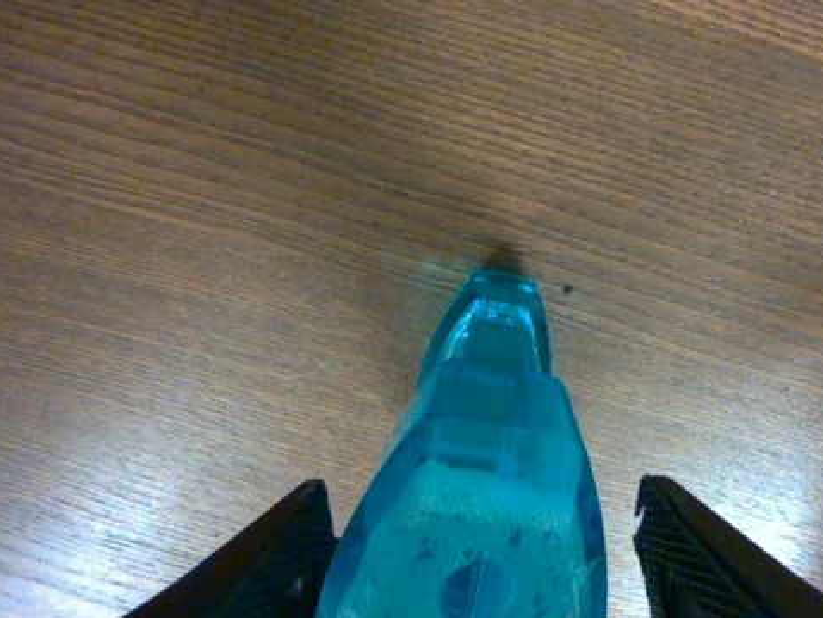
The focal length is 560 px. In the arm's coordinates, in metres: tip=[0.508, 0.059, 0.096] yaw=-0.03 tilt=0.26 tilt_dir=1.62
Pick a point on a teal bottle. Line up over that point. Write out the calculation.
Teal bottle: at (474, 543)
Where the gripper would land: (496, 349)
Offset right in the image ≈ 0.000 m
Offset up in the image ≈ 0.012 m (as if seen from straight overhead; perspective puts the point's pixel below the landing spot)
Image right, in the arm's axes = (cos(yaw), sin(yaw)) = (cos(-0.03), sin(-0.03)) = (1.000, -0.030)
Image up, in the arm's axes = (-sin(yaw), cos(yaw)) = (0.030, 1.000)
Move = offset right * image right + offset up * image up = 0.000 * (1.000, -0.030) + 0.012 * (0.030, 1.000) = (0.000, 0.012) m
Target = tip + move = (0.508, 0.059) + (0.000, 0.012) = (0.508, 0.071) m
Distance to move = sqrt(0.000^2 + 0.012^2) = 0.012 m
Lined up before moving (within 0.02 m)? 0.012 < 0.02, so yes
